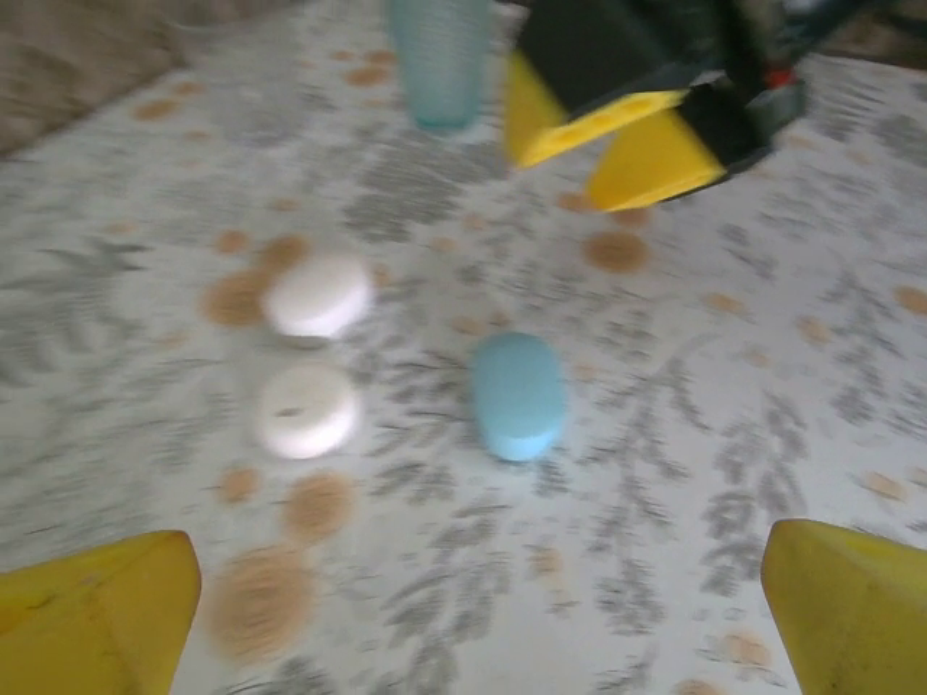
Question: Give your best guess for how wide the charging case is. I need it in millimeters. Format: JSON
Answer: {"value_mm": 41}

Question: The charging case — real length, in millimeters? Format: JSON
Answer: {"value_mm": 61}

